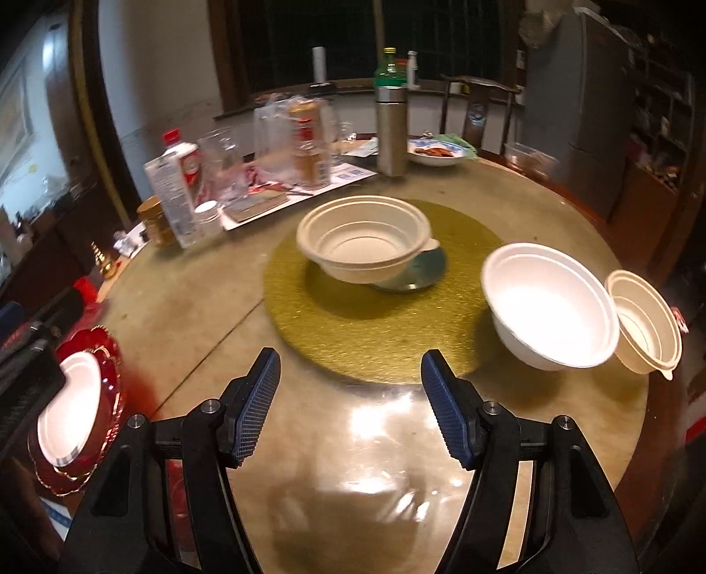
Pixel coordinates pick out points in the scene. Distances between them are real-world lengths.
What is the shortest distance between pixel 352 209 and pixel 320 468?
0.30 m

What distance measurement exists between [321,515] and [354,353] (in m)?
0.15

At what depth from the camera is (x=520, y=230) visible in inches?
15.88

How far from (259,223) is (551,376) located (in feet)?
1.64

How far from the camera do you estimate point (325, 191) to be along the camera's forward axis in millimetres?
512

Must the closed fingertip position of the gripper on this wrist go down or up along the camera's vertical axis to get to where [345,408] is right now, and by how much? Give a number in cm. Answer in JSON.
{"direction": "down", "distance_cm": 7.1}

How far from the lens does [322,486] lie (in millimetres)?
179

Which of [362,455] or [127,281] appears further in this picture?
[127,281]

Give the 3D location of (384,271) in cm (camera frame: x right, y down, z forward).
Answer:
(3.4, -1.7, 26.7)

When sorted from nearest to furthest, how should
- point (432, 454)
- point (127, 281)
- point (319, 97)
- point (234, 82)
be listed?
point (432, 454) → point (127, 281) → point (319, 97) → point (234, 82)

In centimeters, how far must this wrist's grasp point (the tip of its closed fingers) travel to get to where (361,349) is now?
12.3

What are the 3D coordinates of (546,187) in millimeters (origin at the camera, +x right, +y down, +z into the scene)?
(525, -269, 548)

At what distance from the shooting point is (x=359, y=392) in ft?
0.79

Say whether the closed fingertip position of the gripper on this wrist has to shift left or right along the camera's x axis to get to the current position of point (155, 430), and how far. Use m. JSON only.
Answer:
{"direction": "left", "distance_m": 0.067}

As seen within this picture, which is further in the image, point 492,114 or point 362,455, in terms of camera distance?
point 492,114

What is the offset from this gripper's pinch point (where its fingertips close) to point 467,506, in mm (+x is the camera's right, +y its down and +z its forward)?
(27, 15, -85)

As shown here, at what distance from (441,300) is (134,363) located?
0.39 metres

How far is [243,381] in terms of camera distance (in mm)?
89

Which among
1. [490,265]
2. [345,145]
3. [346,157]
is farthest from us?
[345,145]

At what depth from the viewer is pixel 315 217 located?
0.33 meters

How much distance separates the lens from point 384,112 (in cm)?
43.3

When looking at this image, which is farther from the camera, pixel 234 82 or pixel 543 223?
pixel 234 82

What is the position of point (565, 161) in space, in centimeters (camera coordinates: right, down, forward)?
(111.4, -65.6, 95.6)

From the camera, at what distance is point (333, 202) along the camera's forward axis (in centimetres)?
33.9

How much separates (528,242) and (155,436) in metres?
0.50

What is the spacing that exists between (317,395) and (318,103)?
1.615 ft

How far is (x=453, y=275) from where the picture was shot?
0.31m
